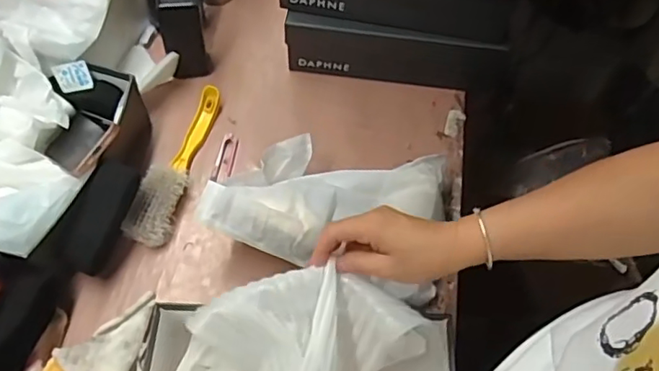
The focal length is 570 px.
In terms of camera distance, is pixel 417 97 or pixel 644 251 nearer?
pixel 644 251

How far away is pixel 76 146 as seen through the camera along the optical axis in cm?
72.0

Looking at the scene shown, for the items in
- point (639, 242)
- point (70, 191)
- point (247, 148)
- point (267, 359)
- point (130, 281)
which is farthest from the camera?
point (247, 148)

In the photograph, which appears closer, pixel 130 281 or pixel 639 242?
pixel 639 242

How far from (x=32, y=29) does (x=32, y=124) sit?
115 millimetres

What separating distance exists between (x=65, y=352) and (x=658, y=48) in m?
1.040

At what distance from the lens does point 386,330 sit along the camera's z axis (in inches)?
19.39

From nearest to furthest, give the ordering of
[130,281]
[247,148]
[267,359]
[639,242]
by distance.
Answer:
[639,242] < [267,359] < [130,281] < [247,148]

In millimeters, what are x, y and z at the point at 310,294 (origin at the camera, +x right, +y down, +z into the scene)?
(-18, 101, 527)

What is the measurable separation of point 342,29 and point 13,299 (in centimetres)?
49.8

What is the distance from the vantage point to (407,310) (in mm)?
508

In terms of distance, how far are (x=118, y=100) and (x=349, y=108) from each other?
1.017 feet

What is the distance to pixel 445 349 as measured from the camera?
0.550 m

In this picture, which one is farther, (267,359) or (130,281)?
(130,281)

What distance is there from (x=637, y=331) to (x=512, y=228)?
19.4 centimetres

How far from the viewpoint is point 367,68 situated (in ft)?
2.674

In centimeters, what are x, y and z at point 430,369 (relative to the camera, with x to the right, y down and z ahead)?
(9.8, 17.9, 55.4)

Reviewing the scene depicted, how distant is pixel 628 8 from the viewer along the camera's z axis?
934mm

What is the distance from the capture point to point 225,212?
2.026 feet

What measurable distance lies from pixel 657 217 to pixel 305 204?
0.342 meters

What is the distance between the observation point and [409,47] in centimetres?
76.7

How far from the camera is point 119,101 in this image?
27.76 inches

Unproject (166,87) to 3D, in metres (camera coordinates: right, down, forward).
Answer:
(-0.231, -0.140, 0.814)
